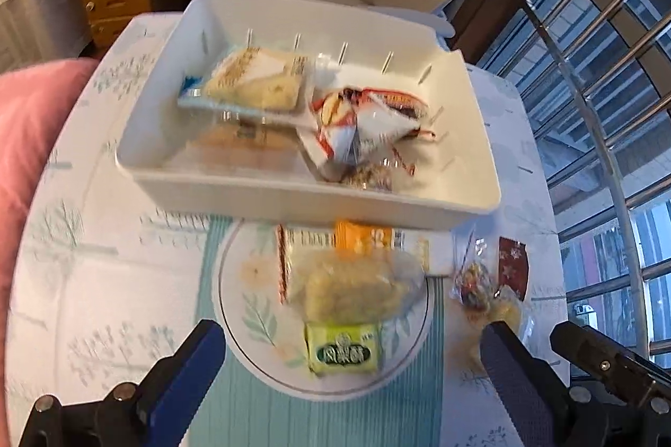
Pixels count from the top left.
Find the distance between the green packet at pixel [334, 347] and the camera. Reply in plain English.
Close to 25.4 cm.
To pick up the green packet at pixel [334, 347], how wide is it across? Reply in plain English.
Just about 3.8 cm.
